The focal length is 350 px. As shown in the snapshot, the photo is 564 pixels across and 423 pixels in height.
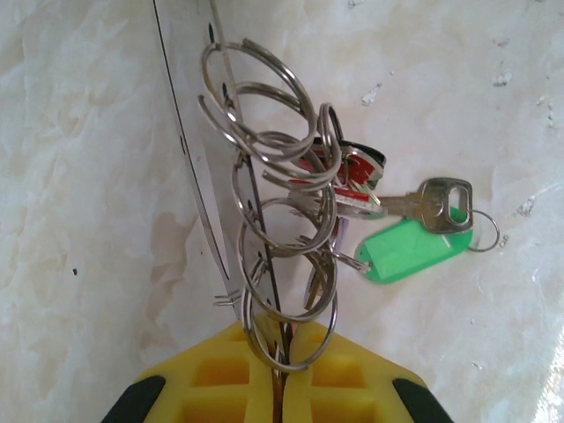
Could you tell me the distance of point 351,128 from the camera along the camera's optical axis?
0.164m

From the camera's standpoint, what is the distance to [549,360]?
131mm

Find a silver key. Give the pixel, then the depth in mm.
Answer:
(432, 201), 146 mm

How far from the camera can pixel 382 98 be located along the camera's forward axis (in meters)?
0.161

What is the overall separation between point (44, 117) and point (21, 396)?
17.9cm

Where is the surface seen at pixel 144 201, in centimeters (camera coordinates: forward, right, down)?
(19.8, -7.5, -0.7)

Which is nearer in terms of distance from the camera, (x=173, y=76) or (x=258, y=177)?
(x=258, y=177)

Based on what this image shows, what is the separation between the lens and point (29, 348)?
21.5 cm

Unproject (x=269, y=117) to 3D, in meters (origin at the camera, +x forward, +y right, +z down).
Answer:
(0.178, -0.004, -0.050)

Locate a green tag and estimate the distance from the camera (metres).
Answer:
(410, 251), 0.147 metres

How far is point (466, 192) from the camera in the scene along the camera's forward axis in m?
0.144

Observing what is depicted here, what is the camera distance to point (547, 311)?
13.2 cm

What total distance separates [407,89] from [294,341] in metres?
0.129

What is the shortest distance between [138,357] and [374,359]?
160mm

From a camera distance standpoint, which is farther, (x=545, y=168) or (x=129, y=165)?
(x=129, y=165)

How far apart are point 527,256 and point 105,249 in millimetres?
212

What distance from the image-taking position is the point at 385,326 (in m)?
0.151

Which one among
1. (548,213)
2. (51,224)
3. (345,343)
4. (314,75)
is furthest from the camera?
(51,224)

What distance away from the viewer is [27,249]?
224mm
